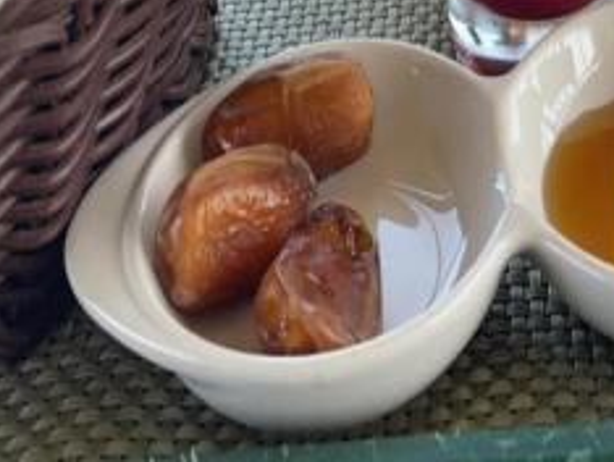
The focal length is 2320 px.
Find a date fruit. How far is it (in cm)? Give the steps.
Position in the image: (300, 114)
Edge pixels: (203, 129), (373, 103)
Apparent size = sqrt((373 - 203)^2 + (129 - 103)^2) = 172 px
Real size ≈ 3.8 cm
Depth = focal length * real size / apparent size = 2320 * 3.8 / 172 = 51.3 cm
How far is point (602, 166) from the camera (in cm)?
51.7
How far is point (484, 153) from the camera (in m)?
0.512
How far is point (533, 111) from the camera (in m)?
0.520
